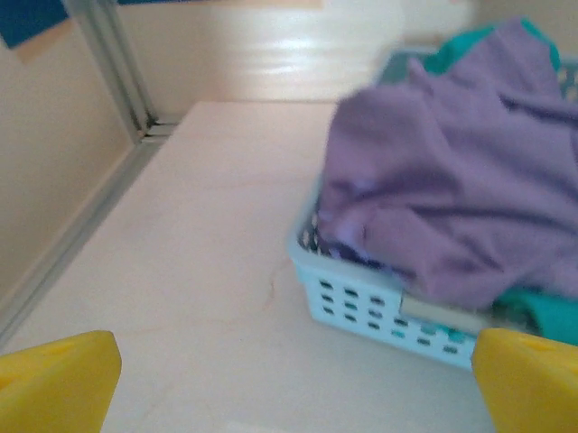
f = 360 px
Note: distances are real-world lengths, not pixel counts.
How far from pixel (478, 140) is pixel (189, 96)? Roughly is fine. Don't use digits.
four hundred fourteen millimetres
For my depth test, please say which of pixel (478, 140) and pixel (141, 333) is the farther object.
pixel (141, 333)
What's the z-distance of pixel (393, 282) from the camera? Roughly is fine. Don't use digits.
one hundred sixty-seven millimetres
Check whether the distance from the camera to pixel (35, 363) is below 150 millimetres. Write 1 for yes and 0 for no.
1
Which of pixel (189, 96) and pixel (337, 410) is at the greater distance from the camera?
pixel (189, 96)
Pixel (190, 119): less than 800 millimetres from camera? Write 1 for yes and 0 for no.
1
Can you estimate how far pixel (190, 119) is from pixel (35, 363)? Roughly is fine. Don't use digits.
four hundred thirty millimetres
